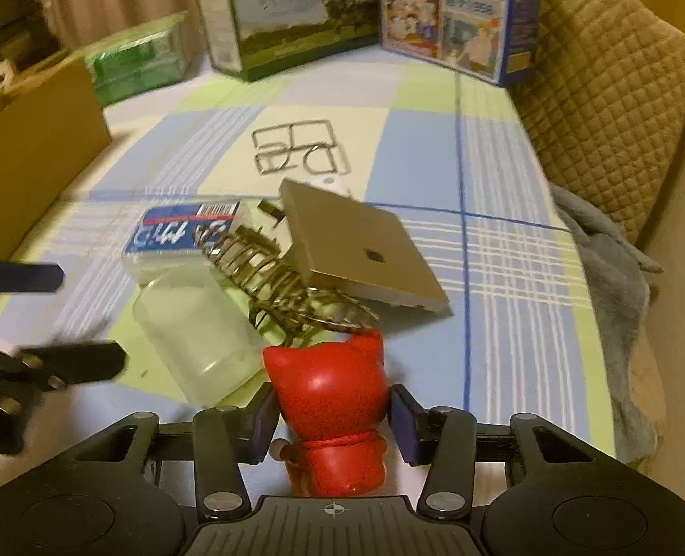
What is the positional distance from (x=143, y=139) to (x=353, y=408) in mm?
430

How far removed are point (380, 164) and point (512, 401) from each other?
223 millimetres

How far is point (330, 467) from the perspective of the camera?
11.6 centimetres

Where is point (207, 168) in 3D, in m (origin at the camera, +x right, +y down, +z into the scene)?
(-0.127, -0.105, 0.336)

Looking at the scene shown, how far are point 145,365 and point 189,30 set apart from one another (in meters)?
0.659

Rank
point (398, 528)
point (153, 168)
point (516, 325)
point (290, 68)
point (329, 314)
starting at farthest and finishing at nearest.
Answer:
point (290, 68)
point (153, 168)
point (516, 325)
point (329, 314)
point (398, 528)

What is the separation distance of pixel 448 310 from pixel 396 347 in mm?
41

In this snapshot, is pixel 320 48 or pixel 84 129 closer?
pixel 84 129

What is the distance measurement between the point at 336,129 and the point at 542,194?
208mm

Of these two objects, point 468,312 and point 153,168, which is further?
point 153,168

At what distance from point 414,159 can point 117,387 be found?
0.294 meters

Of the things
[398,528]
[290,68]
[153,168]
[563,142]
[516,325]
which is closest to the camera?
[398,528]

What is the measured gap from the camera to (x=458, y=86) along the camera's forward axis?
0.440 meters

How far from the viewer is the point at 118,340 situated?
0.215m

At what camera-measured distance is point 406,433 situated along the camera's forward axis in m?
0.101

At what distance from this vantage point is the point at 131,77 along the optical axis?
1.584ft

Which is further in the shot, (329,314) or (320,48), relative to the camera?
(320,48)

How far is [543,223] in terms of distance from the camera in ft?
0.876

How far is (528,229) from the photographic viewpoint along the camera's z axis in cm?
26.3

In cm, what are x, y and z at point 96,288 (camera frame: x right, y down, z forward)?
(-18.7, 0.6, 24.6)

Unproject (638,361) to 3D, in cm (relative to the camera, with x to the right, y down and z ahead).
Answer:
(52.4, 13.6, 50.8)

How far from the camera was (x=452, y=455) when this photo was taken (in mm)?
71

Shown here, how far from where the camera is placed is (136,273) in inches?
9.32
